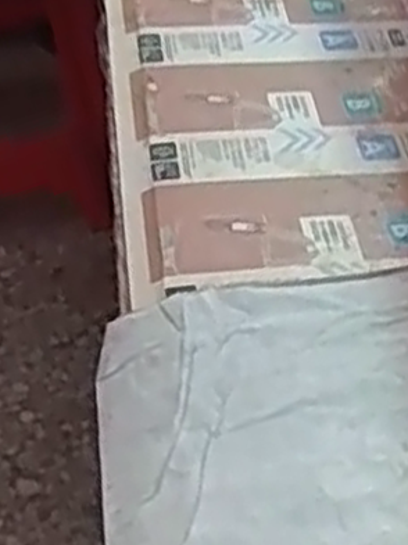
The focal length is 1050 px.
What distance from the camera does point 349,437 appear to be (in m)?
0.392

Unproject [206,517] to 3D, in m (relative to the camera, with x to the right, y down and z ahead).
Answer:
(0.001, 0.084, 0.373)

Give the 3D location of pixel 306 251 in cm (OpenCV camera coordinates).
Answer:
(4.4, -0.9, 45.4)

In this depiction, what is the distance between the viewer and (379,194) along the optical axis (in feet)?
1.583

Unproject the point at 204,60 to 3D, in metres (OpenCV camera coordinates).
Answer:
(0.000, -0.113, 0.552)

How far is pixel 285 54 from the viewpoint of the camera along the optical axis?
558 mm

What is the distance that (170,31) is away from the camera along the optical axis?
1.873ft

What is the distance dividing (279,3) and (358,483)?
12.21 inches

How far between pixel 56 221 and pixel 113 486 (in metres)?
1.165

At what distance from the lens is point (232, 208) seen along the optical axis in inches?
18.73

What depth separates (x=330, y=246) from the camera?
0.456 meters

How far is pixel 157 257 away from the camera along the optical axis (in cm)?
45.6

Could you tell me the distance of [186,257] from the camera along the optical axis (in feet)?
1.490

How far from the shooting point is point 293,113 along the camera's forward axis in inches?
20.54
